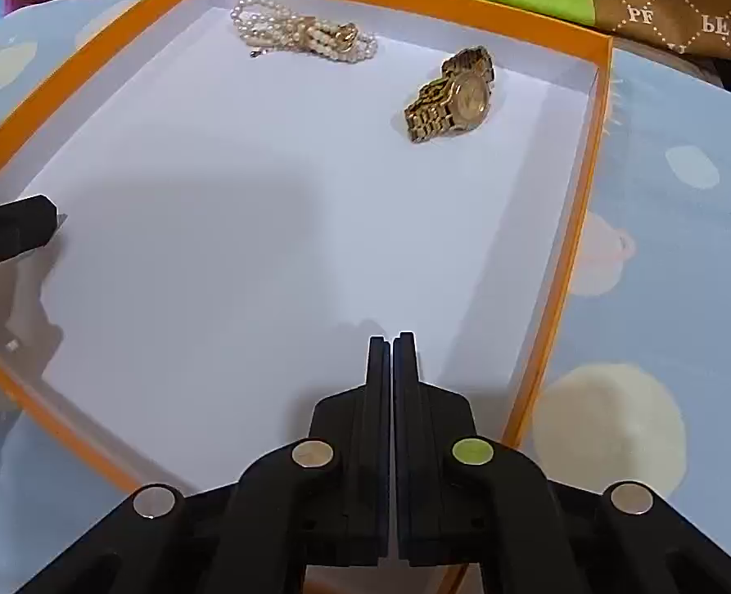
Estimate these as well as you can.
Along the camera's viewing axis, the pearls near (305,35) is 201 mm out.
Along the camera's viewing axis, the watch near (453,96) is 172 mm out.
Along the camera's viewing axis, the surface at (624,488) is 68 mm out.
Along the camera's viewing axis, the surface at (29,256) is 163 mm out.
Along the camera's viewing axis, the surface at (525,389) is 125 mm out.
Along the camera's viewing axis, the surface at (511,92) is 188 mm out.
